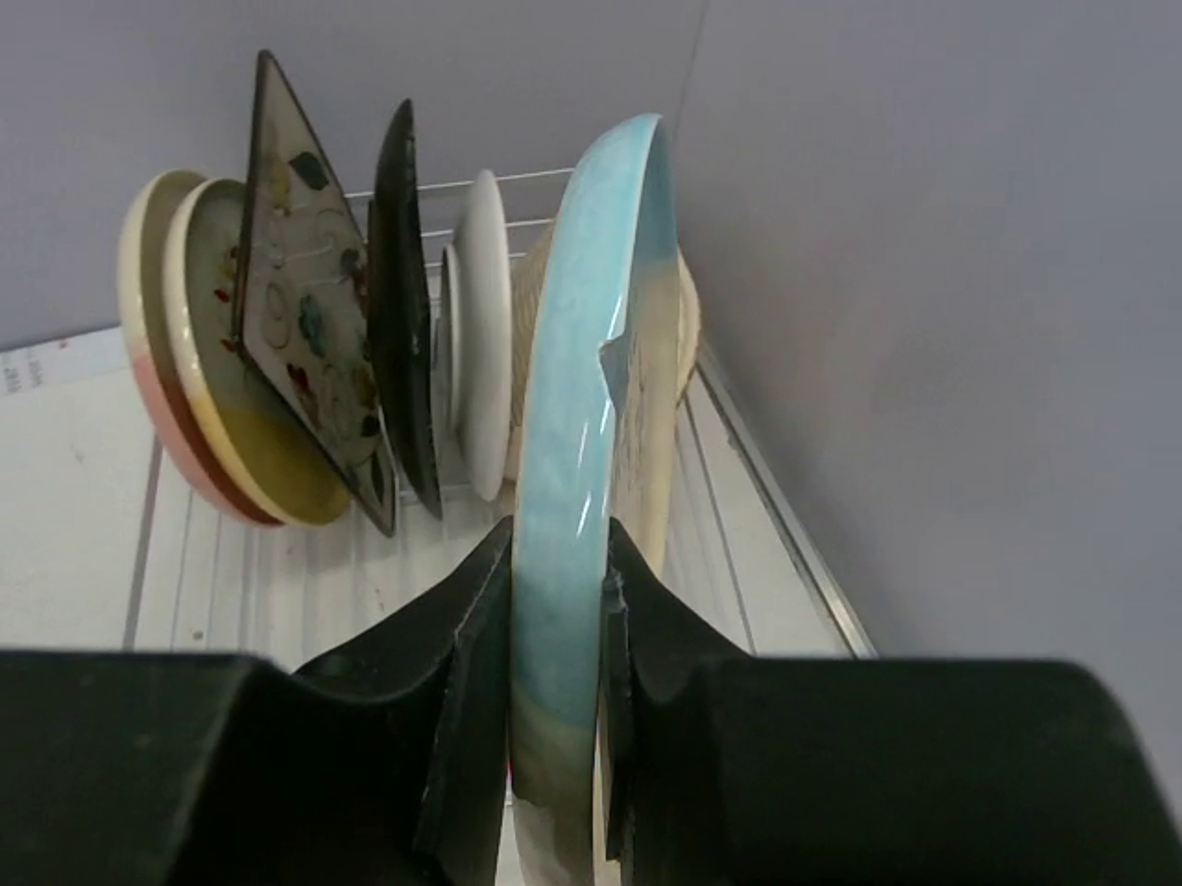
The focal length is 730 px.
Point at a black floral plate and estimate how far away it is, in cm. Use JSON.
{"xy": [399, 303], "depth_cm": 34.2}
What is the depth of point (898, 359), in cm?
42.0
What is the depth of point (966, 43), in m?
0.322
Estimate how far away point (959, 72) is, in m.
0.329
